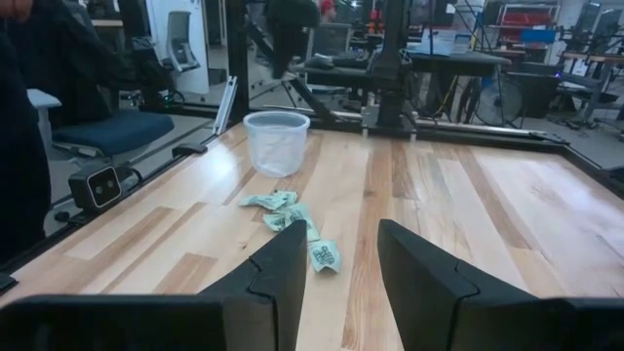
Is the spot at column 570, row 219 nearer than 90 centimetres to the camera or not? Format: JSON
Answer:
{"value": true}
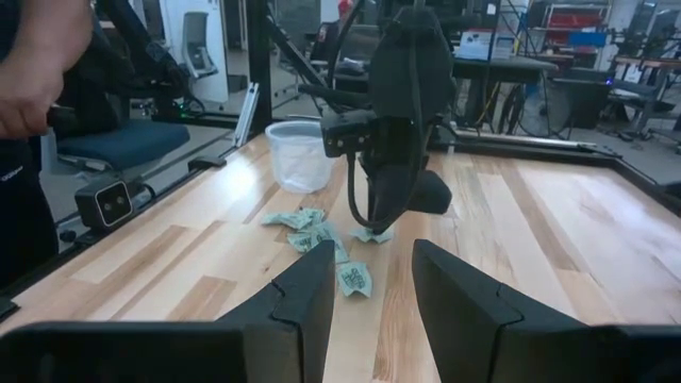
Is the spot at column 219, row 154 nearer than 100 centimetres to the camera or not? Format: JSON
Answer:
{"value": true}
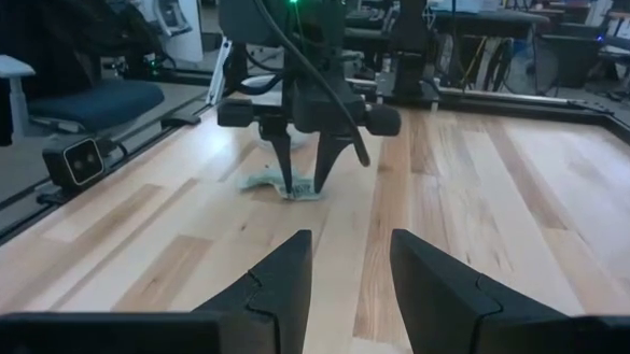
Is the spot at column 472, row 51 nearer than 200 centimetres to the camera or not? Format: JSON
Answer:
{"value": true}
